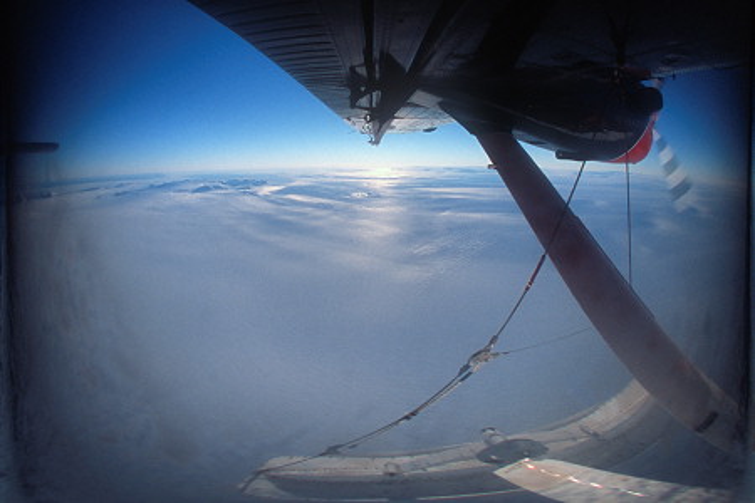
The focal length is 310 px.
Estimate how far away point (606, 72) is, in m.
1.717
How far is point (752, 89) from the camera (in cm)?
164.9
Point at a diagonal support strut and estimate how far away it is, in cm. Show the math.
Location: (614, 300)
Opposite edges: (480, 133), (732, 451)
Size in pixels = √((732 - 480)² + (451 - 133)²) = 406 px
True size ≈ 220.0 cm
Depth = focal length · true size / size in pixels = 310 · 220.0 / 406 = 168.0 cm
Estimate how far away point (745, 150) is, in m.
1.697
